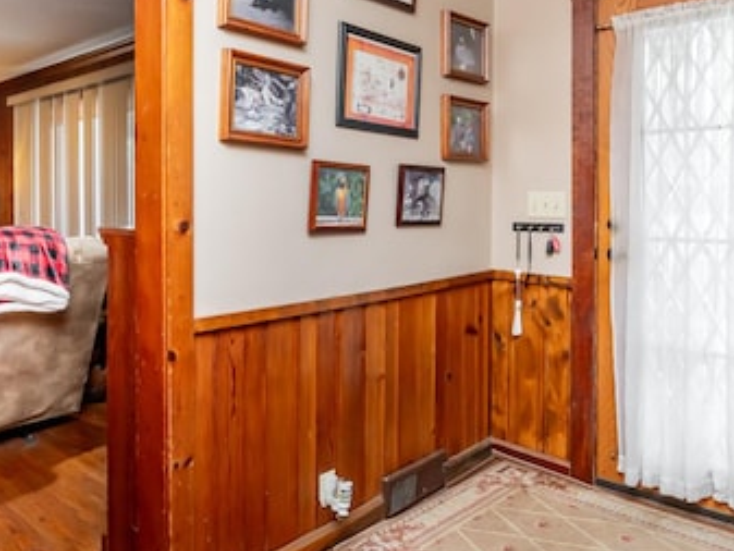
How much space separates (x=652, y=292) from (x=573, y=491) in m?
0.86

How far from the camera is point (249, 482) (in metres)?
2.00

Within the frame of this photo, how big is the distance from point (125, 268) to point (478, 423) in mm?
1763

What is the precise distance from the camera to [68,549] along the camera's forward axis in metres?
2.23

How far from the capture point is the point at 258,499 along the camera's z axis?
80.0 inches

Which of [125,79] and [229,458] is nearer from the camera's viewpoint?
[229,458]

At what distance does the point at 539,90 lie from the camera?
112 inches

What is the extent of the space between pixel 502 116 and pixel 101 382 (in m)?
2.85

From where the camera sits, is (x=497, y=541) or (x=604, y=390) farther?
(x=604, y=390)

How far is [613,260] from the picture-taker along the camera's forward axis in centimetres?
271

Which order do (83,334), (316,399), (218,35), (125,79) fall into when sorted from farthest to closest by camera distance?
(125,79), (83,334), (316,399), (218,35)

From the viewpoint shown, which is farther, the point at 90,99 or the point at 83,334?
the point at 90,99

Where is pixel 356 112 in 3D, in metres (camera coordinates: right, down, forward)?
(-0.04, -0.58, 2.22)

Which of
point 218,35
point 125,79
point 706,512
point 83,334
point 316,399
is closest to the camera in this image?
point 218,35

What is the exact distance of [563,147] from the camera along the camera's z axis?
9.18 ft

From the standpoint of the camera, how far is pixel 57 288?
2.85 m

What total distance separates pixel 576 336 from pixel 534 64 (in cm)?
118

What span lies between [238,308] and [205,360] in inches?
7.1

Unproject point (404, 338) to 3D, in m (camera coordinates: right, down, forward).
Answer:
(0.13, 0.24, 2.55)

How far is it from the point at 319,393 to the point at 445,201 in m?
1.00

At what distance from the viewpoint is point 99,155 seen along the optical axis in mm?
4807

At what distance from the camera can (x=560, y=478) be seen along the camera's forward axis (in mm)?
2901

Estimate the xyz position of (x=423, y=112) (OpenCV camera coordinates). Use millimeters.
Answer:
(217, -655, 2555)
